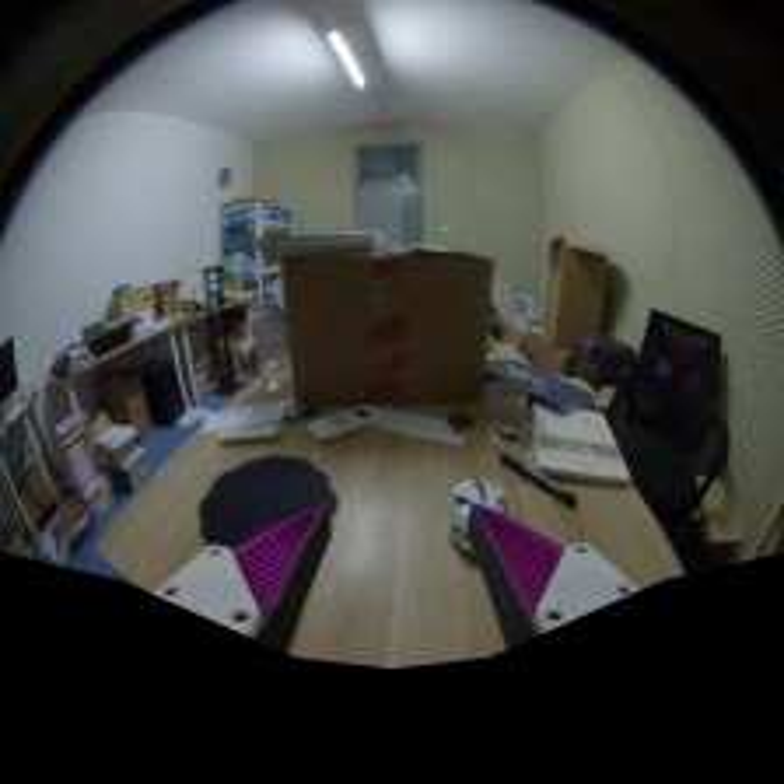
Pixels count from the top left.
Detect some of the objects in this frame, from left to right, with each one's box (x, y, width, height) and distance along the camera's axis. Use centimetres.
cardboard box: [154, 280, 24, 38]; 192.4 cm
black round mat: [200, 455, 136, 95]; 38.1 cm
white paper sheet: [203, 399, 91, 35]; 62.8 cm
white remote control: [220, 420, 60, 24]; 52.4 cm
clear plastic bottle: [248, 290, 39, 102]; 66.3 cm
cardboard box: [284, 252, 210, 154]; 58.0 cm
white remote control: [308, 406, 70, 35]; 52.8 cm
white paper sheet: [374, 406, 92, 38]; 56.1 cm
white computer mouse: [452, 480, 56, 73]; 35.0 cm
blue book: [486, 360, 109, 56]; 63.6 cm
cardboard box: [522, 332, 48, 42]; 201.8 cm
white notebook: [532, 402, 98, 84]; 45.8 cm
cardboard box: [546, 238, 63, 112]; 178.6 cm

